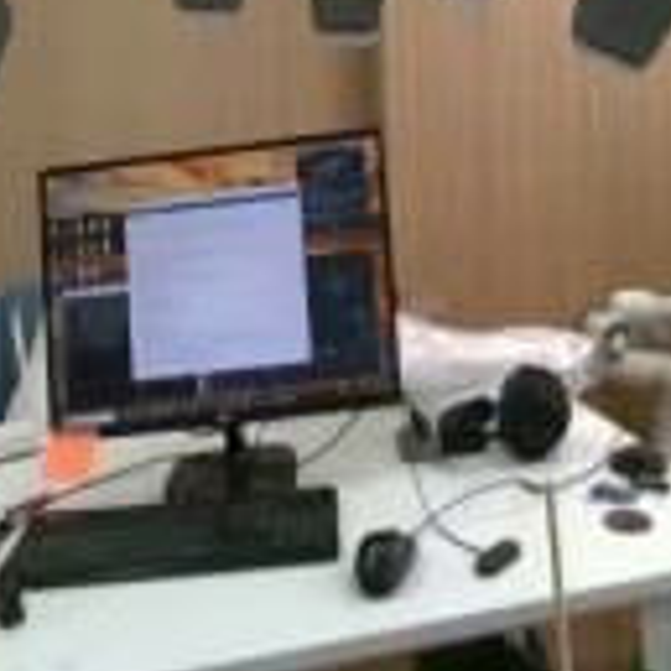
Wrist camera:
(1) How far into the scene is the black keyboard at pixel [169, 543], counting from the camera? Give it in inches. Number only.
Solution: 36.8
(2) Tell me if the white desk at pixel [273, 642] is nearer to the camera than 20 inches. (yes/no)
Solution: no
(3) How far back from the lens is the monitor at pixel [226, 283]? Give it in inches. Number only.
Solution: 42.1
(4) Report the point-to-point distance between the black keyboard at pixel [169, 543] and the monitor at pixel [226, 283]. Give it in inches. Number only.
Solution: 11.8
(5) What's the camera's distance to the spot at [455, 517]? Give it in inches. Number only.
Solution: 37.9
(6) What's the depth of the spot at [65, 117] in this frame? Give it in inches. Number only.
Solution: 96.7
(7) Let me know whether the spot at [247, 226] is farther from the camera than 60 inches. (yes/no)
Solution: no
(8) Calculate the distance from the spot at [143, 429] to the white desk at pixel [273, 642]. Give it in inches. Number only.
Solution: 16.1
